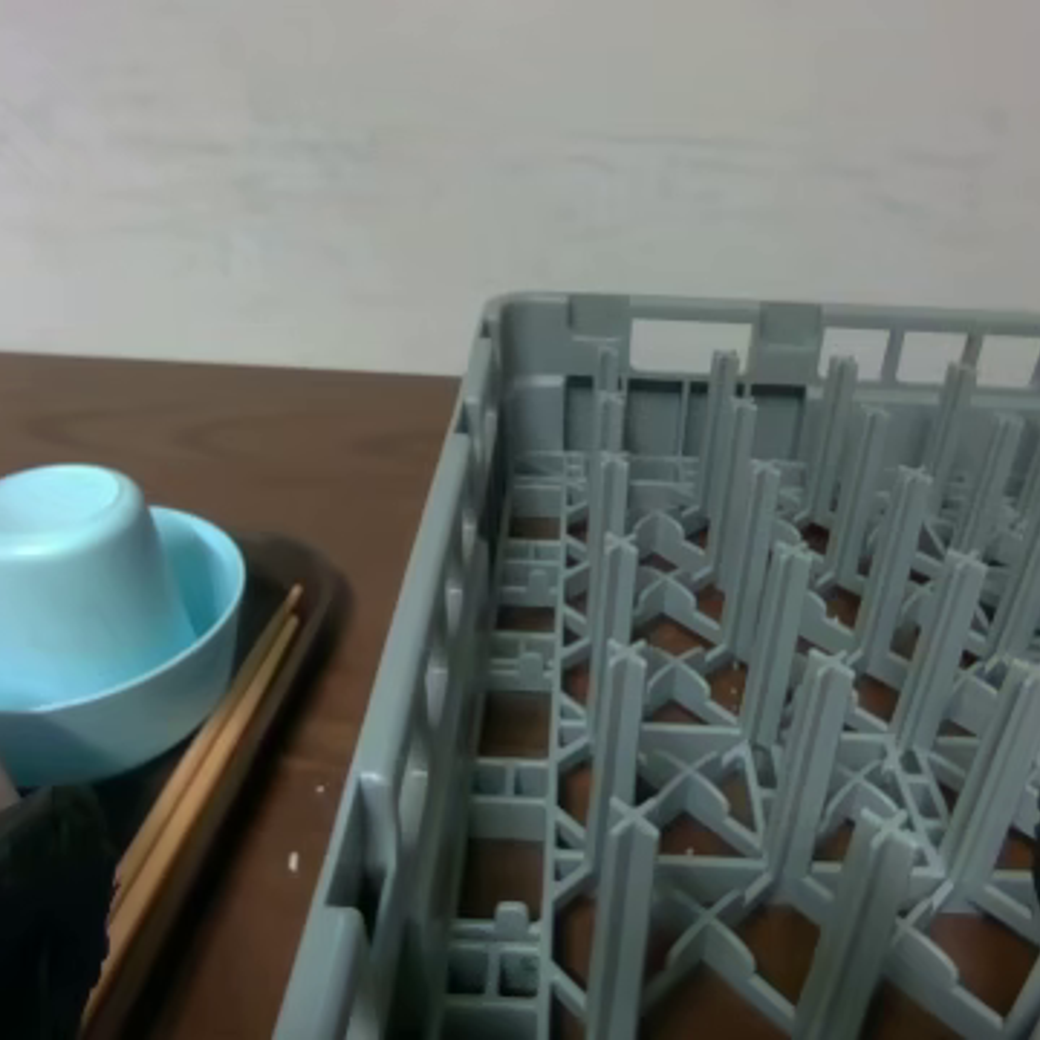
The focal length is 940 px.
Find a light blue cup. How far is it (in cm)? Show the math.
Pixel: (76, 622)
Endpoints: (22, 471), (96, 691)
Apparent size = sqrt((96 - 22)**2 + (691 - 471)**2) = 232 px
Actual size ~ 7.5 cm
Depth = focal length * actual size / apparent size = 940 * 7.5 / 232 = 30.4 cm
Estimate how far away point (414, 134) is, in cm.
52.3
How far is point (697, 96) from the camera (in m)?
0.500
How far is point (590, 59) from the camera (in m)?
0.496
